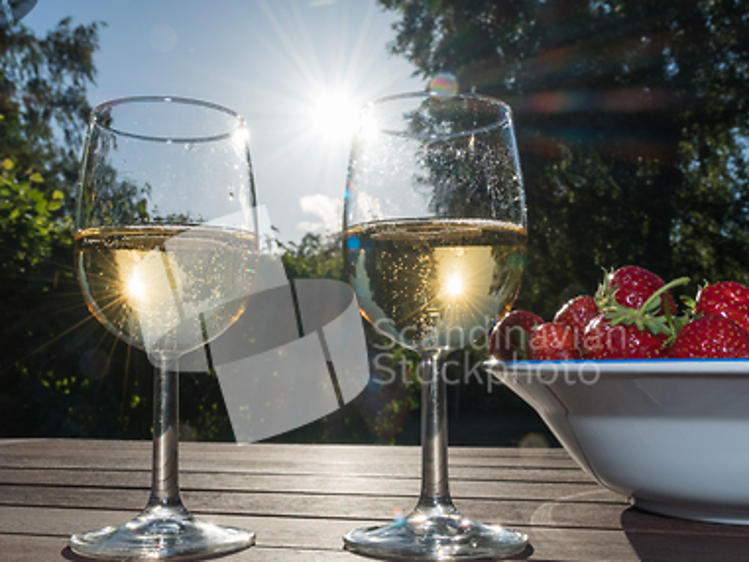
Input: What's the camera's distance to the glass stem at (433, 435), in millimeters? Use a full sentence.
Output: The depth of the glass stem at (433, 435) is 400 millimeters.
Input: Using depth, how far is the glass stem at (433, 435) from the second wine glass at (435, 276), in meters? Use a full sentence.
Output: Taking depth into account, the glass stem at (433, 435) and the second wine glass at (435, 276) are 0.062 meters apart.
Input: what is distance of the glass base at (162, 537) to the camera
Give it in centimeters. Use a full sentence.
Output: The camera is separated from the glass base at (162, 537) by 38.2 centimeters.
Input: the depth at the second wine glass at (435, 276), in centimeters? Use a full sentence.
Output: From the lens, the second wine glass at (435, 276) is about 41.7 centimeters away.
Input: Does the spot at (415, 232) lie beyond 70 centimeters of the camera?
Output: No
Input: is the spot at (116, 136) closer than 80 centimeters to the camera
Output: Yes
